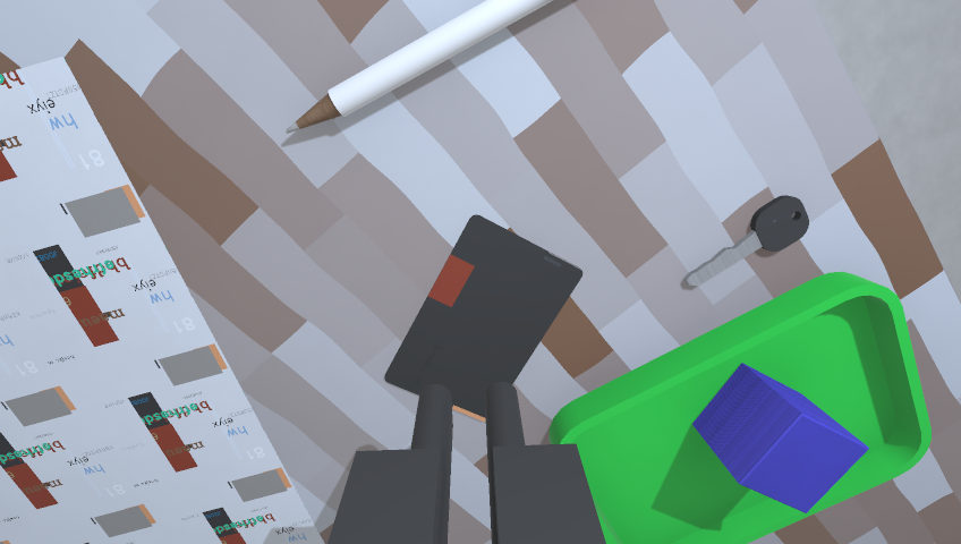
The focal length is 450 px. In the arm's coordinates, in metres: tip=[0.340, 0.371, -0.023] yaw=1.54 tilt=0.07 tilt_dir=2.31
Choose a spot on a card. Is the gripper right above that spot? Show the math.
Card: pixel (483, 315)
Spot straight below the gripper: (463, 336)
Gap right in the picture ≈ 0.009 m
Gap up in the picture ≈ 0.009 m
Picture right, in the arm's axes = (cos(yaw), sin(yaw)) = (cos(1.54), sin(1.54)) = (0.031, 1.000)
Picture up, in the arm's axes = (-sin(yaw), cos(yaw)) = (-1.000, 0.031)
Move = gap right × picture right + gap up × picture up = 0.009 × (0.031, 1.000) + 0.009 × (-1.000, 0.031) = (-0.009, 0.009) m
Goal = tip + move = (0.340, 0.371) + (-0.009, 0.009) = (0.331, 0.380) m
Distance to move = √((-0.009)² + 0.009²) = 0.013 m
Lined up (within 0.02 m)? 0.013 < 0.02, so yes
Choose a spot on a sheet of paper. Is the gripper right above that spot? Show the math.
Sheet of paper: pixel (112, 356)
Spot straight below the gripper: (463, 336)
Gap right in the picture ≈ -0.147 m
Gap up in the picture ≈ -0.003 m
Picture right, in the arm's axes = (cos(yaw), sin(yaw)) = (cos(1.54), sin(1.54)) = (0.031, 1.000)
Picture up, in the arm's axes = (-sin(yaw), cos(yaw)) = (-1.000, 0.031)
Move = gap right × picture right + gap up × picture up = -0.147 × (0.031, 1.000) + (-0.003) × (-1.000, 0.031) = (-0.002, -0.147) m
Goal = tip + move = (0.340, 0.371) + (-0.002, -0.147) = (0.338, 0.224) m
Distance to move = √((-0.002)² + (-0.147)²) = 0.147 m
Lined up (within 0.02 m)? 0.147 ≥ 0.02, so no
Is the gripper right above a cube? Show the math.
Cube: pixel (776, 439)
Spot straight below the gripper: (463, 336)
Gap right in the picture ≈ 0.121 m
Gap up in the picture ≈ -0.031 m
Picture right, in the arm's axes = (cos(yaw), sin(yaw)) = (cos(1.54), sin(1.54)) = (0.031, 1.000)
Picture up, in the arm's axes = (-sin(yaw), cos(yaw)) = (-1.000, 0.031)
Move = gap right × picture right + gap up × picture up = 0.121 × (0.031, 1.000) + (-0.031) × (-1.000, 0.031) = (0.035, 0.120) m
Goal = tip + move = (0.340, 0.371) + (0.035, 0.120) = (0.375, 0.491) m
Distance to move = √(0.035² + 0.120²) = 0.125 m
Lined up (within 0.02 m)? 0.125 ≥ 0.02, so no
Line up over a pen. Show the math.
Pen: pixel (417, 58)
Spot straight below the gripper: (463, 336)
Gap right in the picture ≈ -0.012 m
Gap up in the picture ≈ 0.109 m
Picture right, in the arm's axes = (cos(yaw), sin(yaw)) = (cos(1.54), sin(1.54)) = (0.031, 1.000)
Picture up, in the arm's axes = (-sin(yaw), cos(yaw)) = (-1.000, 0.031)
Move = gap right × picture right + gap up × picture up = -0.012 × (0.031, 1.000) + 0.109 × (-1.000, 0.031) = (-0.109, -0.009) m
Goal = tip + move = (0.340, 0.371) + (-0.109, -0.009) = (0.231, 0.362) m
Distance to move = √((-0.109)² + (-0.009)²) = 0.109 m
Already lined up (within 0.02 m)? 0.109 ≥ 0.02, so no
